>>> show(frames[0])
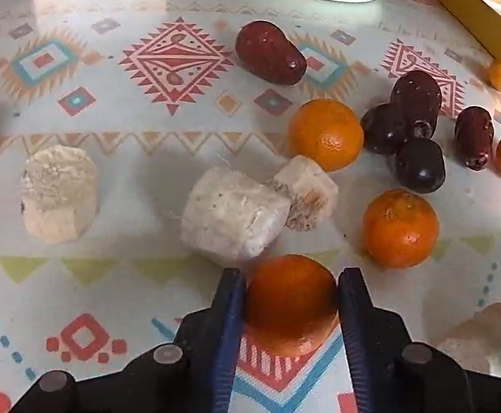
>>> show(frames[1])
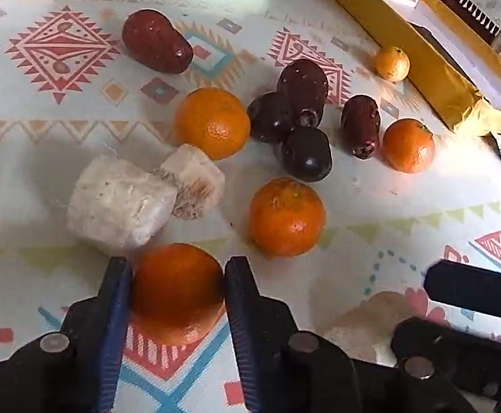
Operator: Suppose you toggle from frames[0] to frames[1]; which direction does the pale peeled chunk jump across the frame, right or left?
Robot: left
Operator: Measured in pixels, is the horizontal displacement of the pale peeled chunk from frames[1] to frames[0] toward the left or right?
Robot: right
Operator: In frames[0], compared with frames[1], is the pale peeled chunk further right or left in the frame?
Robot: right
